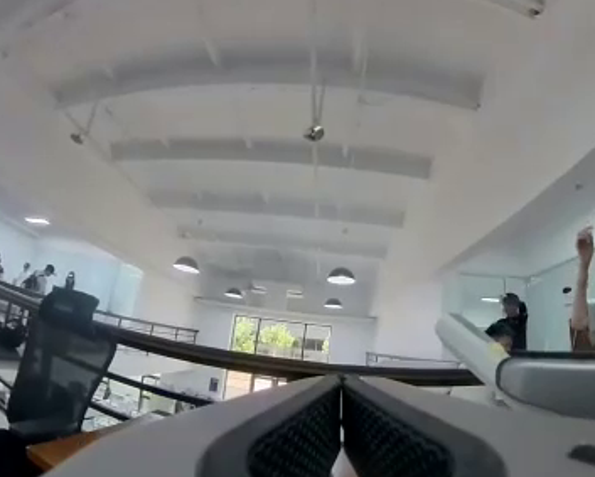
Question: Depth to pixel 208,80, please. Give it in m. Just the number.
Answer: 2.61

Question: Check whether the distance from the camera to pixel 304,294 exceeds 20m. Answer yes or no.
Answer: No.

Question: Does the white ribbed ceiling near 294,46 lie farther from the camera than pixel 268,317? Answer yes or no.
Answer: No.

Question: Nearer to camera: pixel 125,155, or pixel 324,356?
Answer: pixel 125,155

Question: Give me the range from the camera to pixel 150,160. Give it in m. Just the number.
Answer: 4.30

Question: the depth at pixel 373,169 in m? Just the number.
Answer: 3.70

